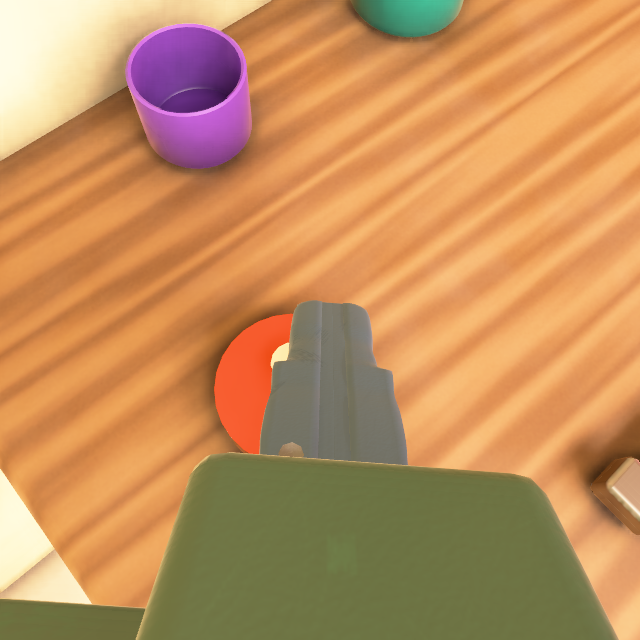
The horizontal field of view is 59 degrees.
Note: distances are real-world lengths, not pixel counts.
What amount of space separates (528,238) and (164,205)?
7.59 inches

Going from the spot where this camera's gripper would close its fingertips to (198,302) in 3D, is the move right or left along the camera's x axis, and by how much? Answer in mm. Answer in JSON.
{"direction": "left", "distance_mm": 63}

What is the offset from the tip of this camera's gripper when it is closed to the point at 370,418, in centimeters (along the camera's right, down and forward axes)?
(0.7, 1.7, -5.7)

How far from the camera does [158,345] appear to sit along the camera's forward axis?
272mm

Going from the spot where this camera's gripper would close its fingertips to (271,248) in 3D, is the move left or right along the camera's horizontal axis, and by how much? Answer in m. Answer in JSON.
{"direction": "left", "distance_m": 0.028}

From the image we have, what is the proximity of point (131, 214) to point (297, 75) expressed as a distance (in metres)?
0.128

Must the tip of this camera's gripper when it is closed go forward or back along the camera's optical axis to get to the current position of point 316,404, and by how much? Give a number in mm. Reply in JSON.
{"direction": "back", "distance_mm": 54}

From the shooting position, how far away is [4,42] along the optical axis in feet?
0.846

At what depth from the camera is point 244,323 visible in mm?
278

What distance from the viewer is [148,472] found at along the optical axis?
25.1 centimetres

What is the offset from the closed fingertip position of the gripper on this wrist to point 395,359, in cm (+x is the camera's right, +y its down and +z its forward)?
(3.4, 1.7, 10.6)

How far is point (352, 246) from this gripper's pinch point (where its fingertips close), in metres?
0.133

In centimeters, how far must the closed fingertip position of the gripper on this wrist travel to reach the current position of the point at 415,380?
11.4

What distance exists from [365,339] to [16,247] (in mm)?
220

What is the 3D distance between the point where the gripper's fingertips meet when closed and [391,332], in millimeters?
115

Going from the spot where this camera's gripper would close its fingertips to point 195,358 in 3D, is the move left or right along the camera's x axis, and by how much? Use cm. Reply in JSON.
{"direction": "left", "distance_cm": 6.2}

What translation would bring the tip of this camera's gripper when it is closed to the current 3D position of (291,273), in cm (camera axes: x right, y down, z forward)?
(-1.7, -2.6, 11.9)

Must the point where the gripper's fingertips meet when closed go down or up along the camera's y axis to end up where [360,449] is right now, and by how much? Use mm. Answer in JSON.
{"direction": "down", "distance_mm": 21}

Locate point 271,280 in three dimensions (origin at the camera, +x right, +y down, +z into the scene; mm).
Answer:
(-24, -20, 286)

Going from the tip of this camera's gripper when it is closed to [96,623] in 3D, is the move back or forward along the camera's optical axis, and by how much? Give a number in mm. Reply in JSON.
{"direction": "back", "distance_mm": 111}
